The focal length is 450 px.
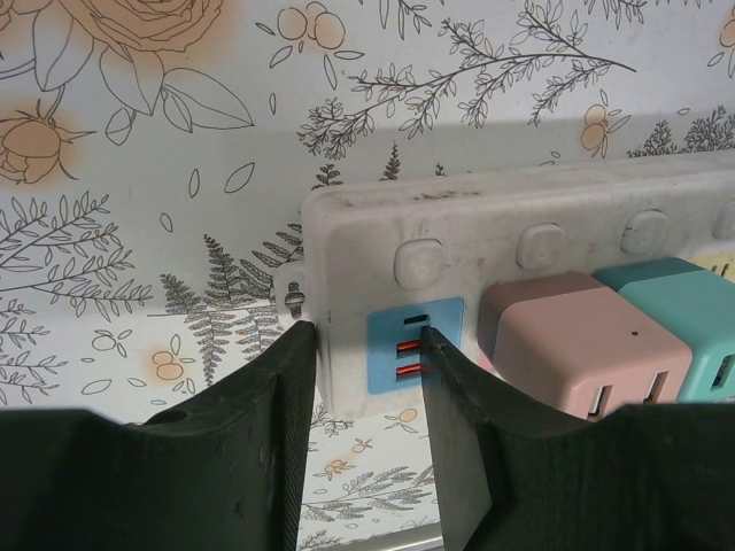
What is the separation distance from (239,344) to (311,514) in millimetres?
111

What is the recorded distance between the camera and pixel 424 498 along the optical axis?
9.59 inches

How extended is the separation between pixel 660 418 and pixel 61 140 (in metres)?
0.14

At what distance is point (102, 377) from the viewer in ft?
0.52

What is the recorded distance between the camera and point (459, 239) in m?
0.14

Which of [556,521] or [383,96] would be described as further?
[383,96]

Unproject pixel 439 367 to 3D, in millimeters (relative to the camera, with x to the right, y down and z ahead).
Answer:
(18, 22, 106)

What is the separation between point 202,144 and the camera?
0.432ft

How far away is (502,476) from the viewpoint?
0.05 m

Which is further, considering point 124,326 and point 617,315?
point 124,326

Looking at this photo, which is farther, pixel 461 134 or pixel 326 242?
pixel 461 134

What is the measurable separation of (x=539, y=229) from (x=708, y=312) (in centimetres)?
5.3

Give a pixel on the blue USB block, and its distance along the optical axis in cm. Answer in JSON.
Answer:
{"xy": [396, 346], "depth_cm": 14.7}

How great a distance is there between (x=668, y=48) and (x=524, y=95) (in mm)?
59

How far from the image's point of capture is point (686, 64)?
0.541 ft

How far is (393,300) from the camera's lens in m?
0.14

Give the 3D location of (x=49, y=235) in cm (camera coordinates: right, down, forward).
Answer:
(-9.2, -1.2, 13.1)

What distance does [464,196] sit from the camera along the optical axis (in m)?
0.13
